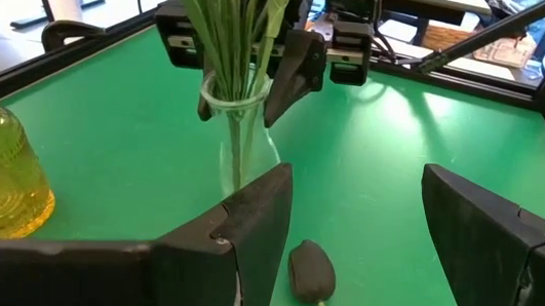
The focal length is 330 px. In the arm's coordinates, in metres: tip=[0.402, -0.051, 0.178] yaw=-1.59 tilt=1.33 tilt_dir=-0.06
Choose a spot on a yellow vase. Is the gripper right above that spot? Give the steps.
Yellow vase: pixel (23, 201)
Spot straight below the gripper: below the picture
Error right in the picture: about -0.213 m
Error up in the picture: about 0.092 m
Picture right, in the arm's axes = (cos(yaw), sin(yaw)) = (cos(-1.59), sin(-1.59)) = (-0.019, -1.000)
Picture up, in the arm's axes = (-sin(yaw), cos(yaw)) = (1.000, -0.019)
Move = error right * picture right + error up * picture up = -0.213 * (-0.019, -1.000) + 0.092 * (1.000, -0.019) = (0.096, 0.211) m
Target = tip + move = (0.402, -0.051) + (0.096, 0.211) = (0.498, 0.160) m
Length of the move = sqrt(0.096^2 + 0.211^2) = 0.232 m
Lined up (within 0.02 m)? 0.232 >= 0.02, so no
